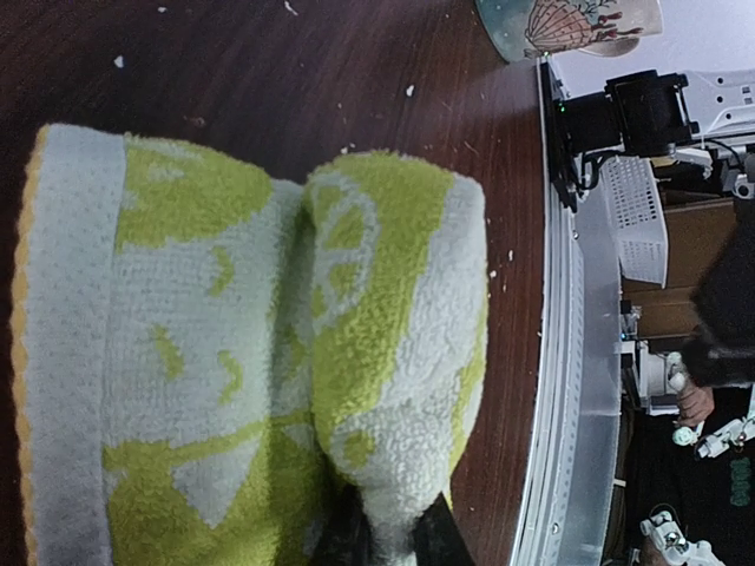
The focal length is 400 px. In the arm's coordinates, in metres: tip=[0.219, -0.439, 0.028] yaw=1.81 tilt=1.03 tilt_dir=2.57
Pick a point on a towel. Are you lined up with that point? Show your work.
Towel: pixel (244, 342)
Where the gripper would land if lowered straight down: (333, 484)
Offset right in the image ≈ -0.042 m
Offset up in the image ≈ 0.038 m
Image right, in the arm's axes = (cos(yaw), sin(yaw)) = (cos(1.81), sin(1.81)) = (-0.237, 0.972)
Image up, in the arm's axes = (-sin(yaw), cos(yaw)) = (-0.972, -0.237)
Move = offset right × image right + offset up × image up = -0.042 × (-0.237, 0.972) + 0.038 × (-0.972, -0.237) = (-0.027, -0.050) m
Target = tip + move = (0.219, -0.439) + (-0.027, -0.050) = (0.192, -0.489) m
Distance to move = √((-0.027)² + (-0.050)²) = 0.057 m
Lined up (within 0.02 m)? 0.057 ≥ 0.02, so no
